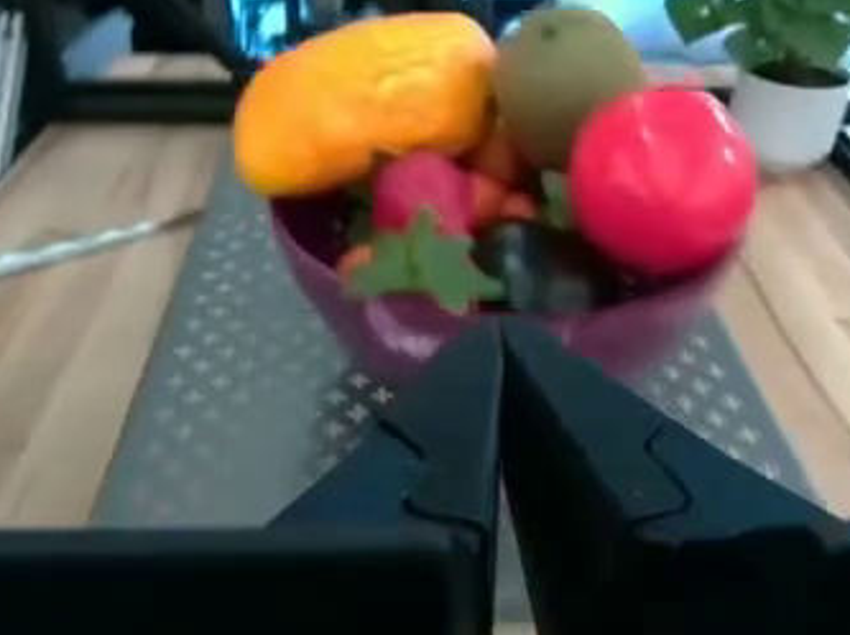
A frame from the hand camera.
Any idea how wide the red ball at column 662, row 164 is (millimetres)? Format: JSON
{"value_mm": 51}
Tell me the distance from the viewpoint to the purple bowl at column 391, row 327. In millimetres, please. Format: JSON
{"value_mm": 207}
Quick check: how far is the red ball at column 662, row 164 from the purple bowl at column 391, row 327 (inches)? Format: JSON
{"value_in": 3.4}
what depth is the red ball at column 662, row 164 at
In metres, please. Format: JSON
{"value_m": 0.226}
